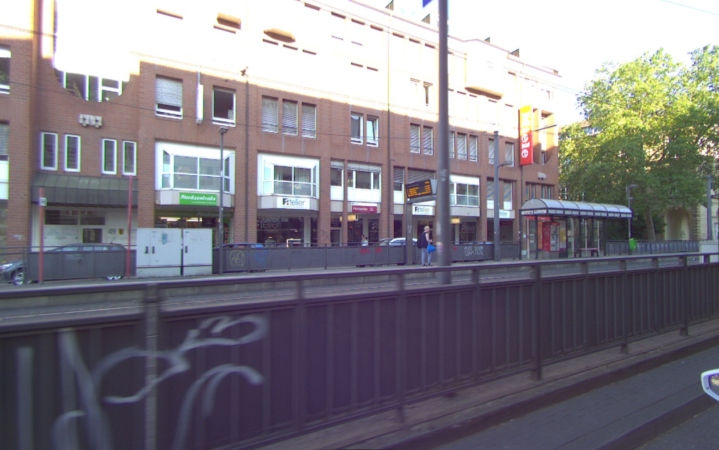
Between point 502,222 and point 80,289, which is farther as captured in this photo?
point 502,222

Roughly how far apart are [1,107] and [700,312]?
78.4 ft

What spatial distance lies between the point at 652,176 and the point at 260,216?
3761 cm

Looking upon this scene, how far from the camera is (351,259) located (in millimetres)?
14494

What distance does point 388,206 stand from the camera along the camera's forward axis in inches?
1035

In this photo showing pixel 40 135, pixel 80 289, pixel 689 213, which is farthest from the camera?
pixel 689 213

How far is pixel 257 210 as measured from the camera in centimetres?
2482

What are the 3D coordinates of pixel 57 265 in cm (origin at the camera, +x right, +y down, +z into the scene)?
(-820, 96, 991)

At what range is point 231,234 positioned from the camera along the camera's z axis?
78.6 ft

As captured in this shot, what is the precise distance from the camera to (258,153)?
21978mm

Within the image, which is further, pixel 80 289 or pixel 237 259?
pixel 237 259

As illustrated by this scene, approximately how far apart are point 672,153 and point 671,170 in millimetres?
3823

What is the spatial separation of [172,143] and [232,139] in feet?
10.2

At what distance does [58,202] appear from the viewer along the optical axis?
1808 centimetres

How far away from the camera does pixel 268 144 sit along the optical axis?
22.0 m

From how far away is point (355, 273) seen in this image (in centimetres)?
1199

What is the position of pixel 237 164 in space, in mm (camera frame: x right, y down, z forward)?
(-7125, -3502, 21126)

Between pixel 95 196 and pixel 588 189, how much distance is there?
4109 centimetres

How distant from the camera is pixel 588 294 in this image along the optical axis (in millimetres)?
3546

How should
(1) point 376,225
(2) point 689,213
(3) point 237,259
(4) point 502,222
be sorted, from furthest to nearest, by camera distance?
(2) point 689,213 > (4) point 502,222 > (1) point 376,225 > (3) point 237,259

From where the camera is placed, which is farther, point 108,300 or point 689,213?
point 689,213

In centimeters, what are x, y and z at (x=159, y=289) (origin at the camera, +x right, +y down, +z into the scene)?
(-503, 146, 915)

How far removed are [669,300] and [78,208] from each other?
2466 cm
